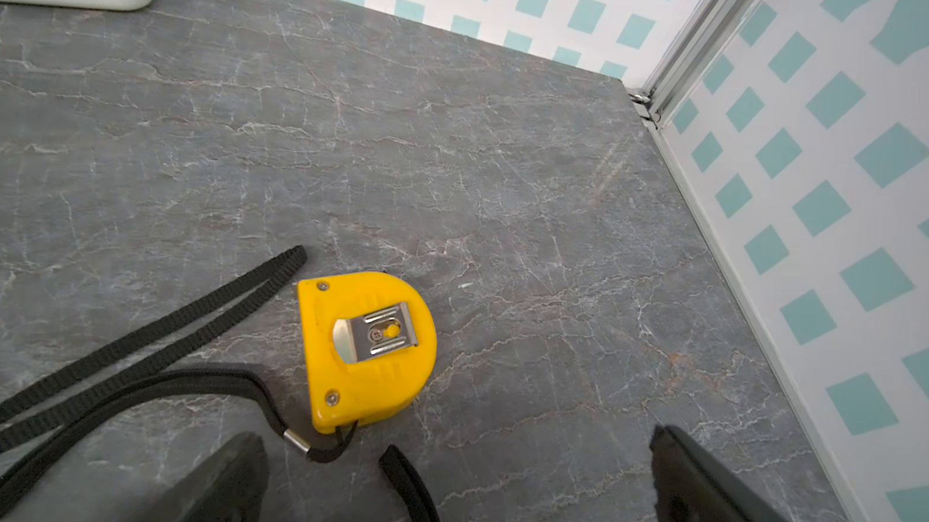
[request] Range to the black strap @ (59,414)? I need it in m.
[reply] 0.137 m.
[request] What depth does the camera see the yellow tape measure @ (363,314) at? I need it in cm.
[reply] That's 16.4 cm.
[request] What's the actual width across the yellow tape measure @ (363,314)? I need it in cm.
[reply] Something like 5.2 cm.
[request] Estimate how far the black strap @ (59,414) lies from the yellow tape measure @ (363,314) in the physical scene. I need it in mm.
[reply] Straight line: 107 mm.
